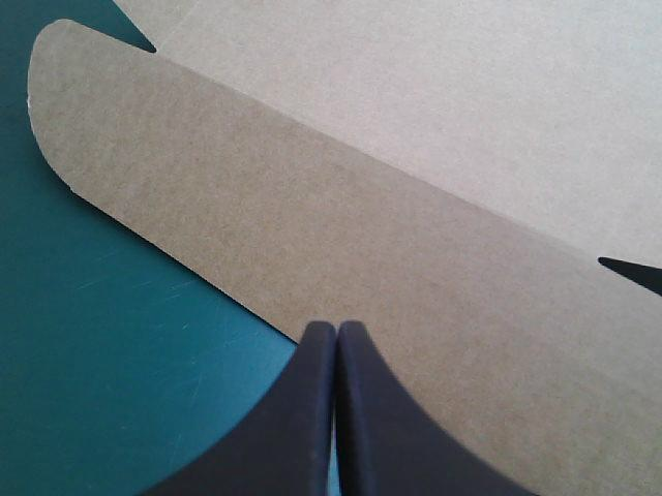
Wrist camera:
How much distance separates the camera from the surface at (414, 476), in centimeters? Just the number.
6.3
How much distance separates the camera from the surface at (125, 124), in centimeters? Just the number.
32.8
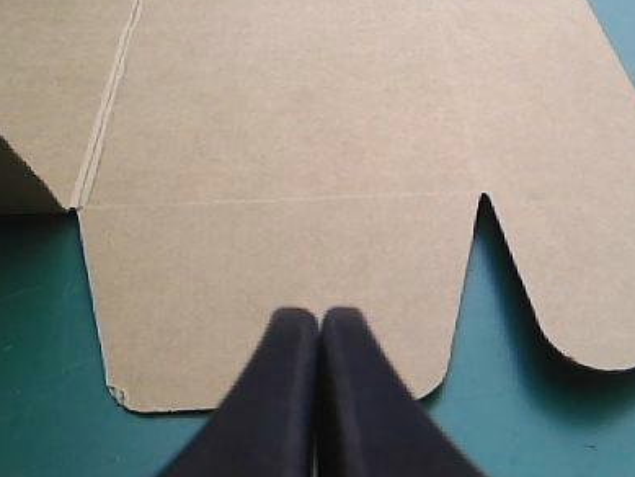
How much distance separates the camera from the surface at (337, 265), in centimeters? Just the number.
34.4
How much distance separates the camera from the surface at (480, 172), in centimeters? Just the number.
38.7
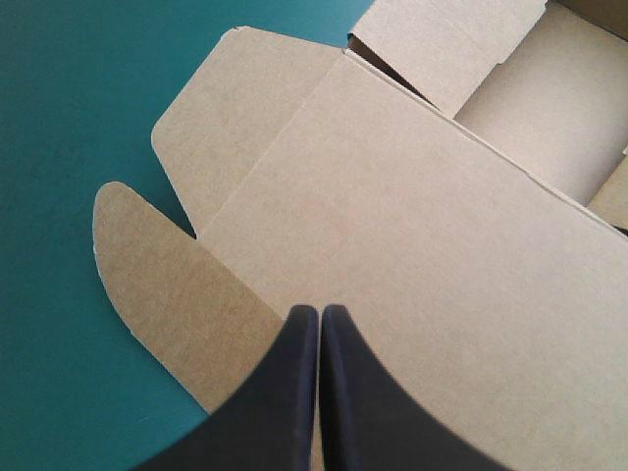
How much distance separates the camera from the surface at (40, 234), in centimeters? Just the number.
43.7
How much distance separates the camera from the surface at (544, 179), in centimeters? Just the number.
40.9
